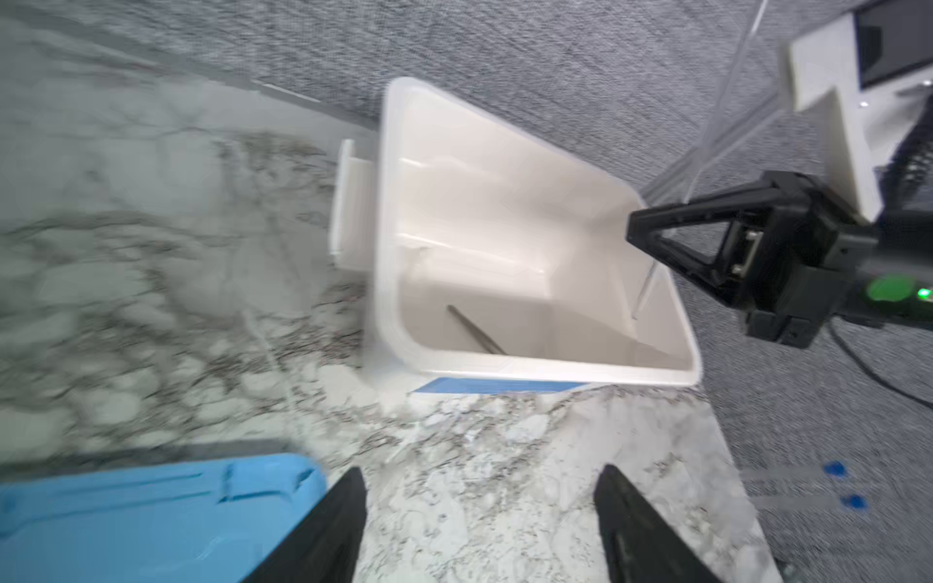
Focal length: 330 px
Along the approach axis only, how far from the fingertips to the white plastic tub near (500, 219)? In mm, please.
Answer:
Approx. 363 mm.
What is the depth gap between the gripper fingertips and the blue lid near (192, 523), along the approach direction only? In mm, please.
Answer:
Approx. 78 mm.
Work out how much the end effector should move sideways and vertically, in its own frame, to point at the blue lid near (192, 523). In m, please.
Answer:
0.199 m left, then 0.144 m down.
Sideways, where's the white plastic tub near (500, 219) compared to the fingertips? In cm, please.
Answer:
3.2 cm right.
